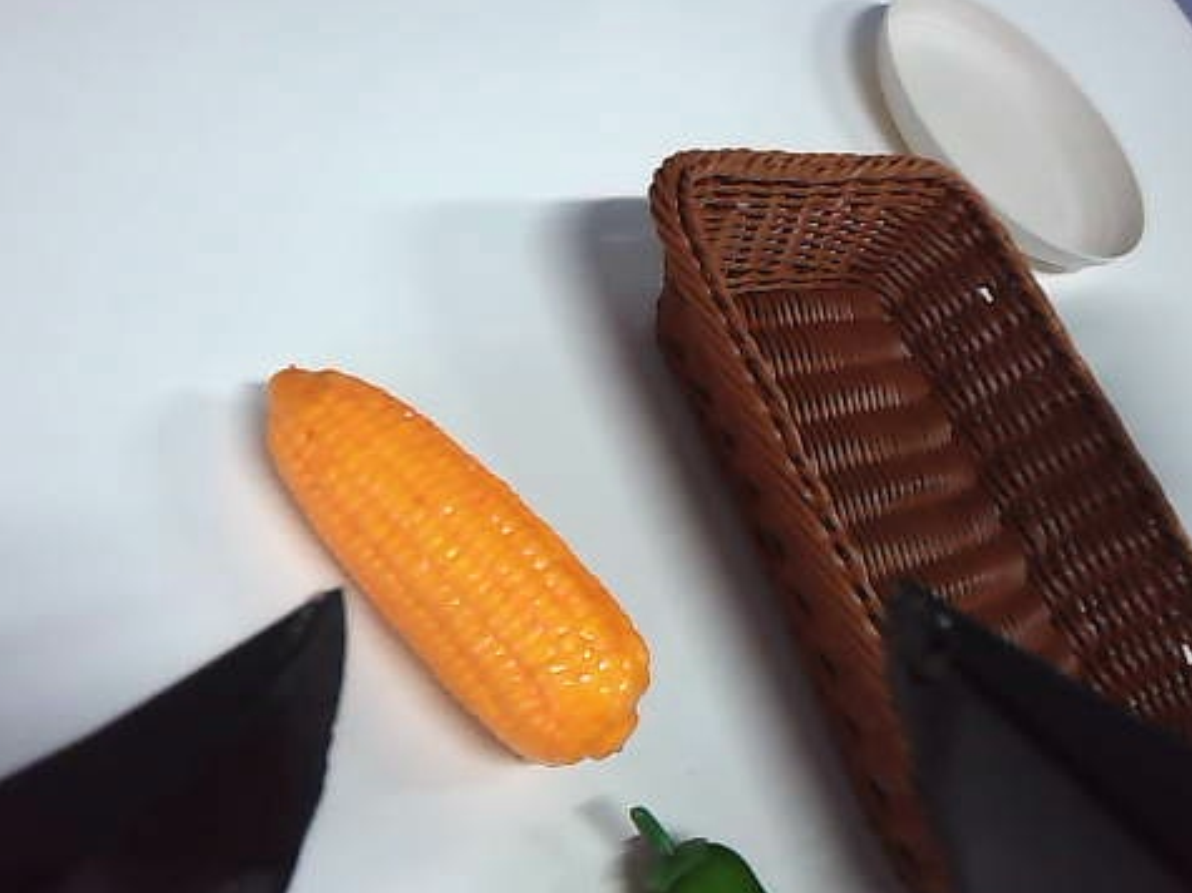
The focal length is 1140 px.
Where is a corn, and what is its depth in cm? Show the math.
Location: (455, 563)
Endpoints: (282, 369), (620, 746)
Size in pixels = sqrt((620 - 282)^2 + (746 - 369)^2) = 506 px
Real size: about 14.0 cm
Depth = focal length * real size / size in pixels = 1140 * 14.0 / 506 = 31.5 cm
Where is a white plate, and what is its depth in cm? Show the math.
Location: (1015, 126)
Endpoints: (884, 14), (1135, 245)
Size in pixels = sqrt((1135 - 884)^2 + (245 - 14)^2) = 341 px
Real size: about 19.8 cm
Depth = focal length * real size / size in pixels = 1140 * 19.8 / 341 = 66.2 cm
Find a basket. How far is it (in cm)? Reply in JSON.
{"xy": [801, 520], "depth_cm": 34.5}
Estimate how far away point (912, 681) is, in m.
0.121
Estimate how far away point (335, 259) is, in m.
0.385
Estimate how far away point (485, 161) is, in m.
0.448
